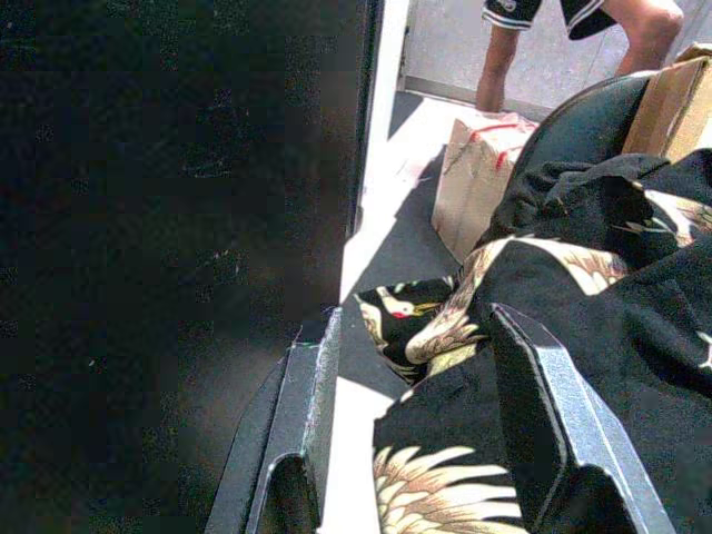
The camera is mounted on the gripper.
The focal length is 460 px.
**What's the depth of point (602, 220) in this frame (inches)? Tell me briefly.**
Point (602, 220) sits 9.3in from the camera.

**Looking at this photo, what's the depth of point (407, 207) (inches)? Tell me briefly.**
Measured from the camera, point (407, 207) is 51.9in away.

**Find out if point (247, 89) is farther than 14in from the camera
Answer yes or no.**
No.

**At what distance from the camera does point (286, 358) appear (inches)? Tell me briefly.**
Measured from the camera, point (286, 358) is 3.5in away.

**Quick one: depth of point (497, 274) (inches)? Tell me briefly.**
The depth of point (497, 274) is 9.9in.

